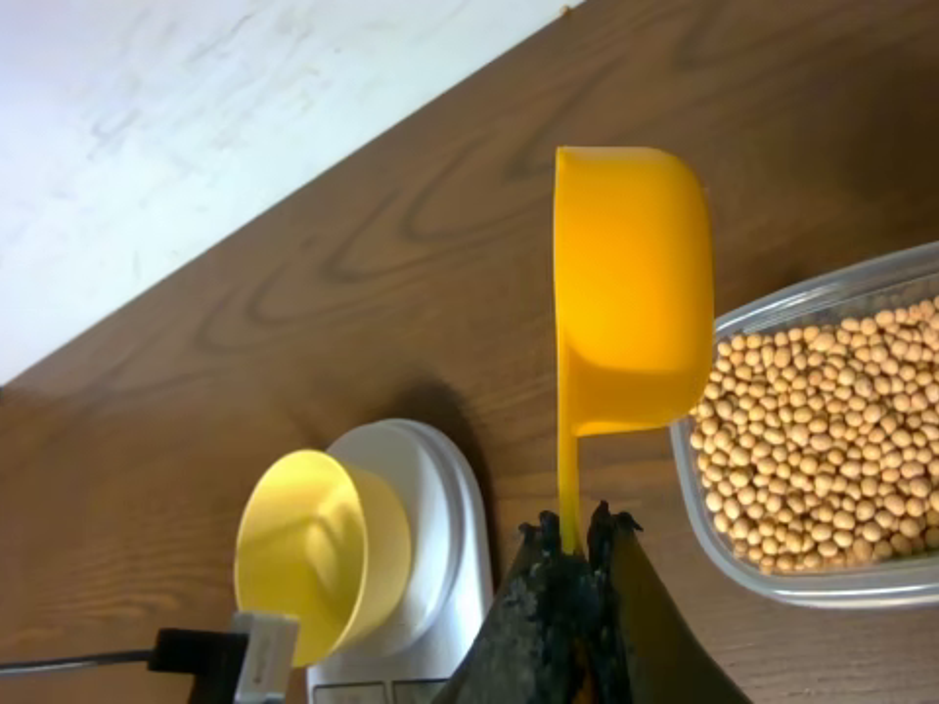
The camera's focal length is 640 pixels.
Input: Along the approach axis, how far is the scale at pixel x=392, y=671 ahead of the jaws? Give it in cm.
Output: 19.2 centimetres
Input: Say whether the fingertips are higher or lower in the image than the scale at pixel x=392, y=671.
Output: higher
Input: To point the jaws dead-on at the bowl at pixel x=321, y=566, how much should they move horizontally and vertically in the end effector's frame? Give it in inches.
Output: 6.1 inches to the left, 8.8 inches down
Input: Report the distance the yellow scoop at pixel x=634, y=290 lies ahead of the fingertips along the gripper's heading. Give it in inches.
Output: 0.9 inches
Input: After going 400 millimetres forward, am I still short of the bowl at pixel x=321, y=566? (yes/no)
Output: no
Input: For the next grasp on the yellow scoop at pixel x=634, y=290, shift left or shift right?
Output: right
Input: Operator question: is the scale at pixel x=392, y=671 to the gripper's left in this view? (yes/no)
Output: yes
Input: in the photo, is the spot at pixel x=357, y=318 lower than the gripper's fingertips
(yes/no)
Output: no
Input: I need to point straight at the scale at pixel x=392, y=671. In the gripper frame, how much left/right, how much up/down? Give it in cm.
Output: 10.3 centimetres to the left, 26.3 centimetres down
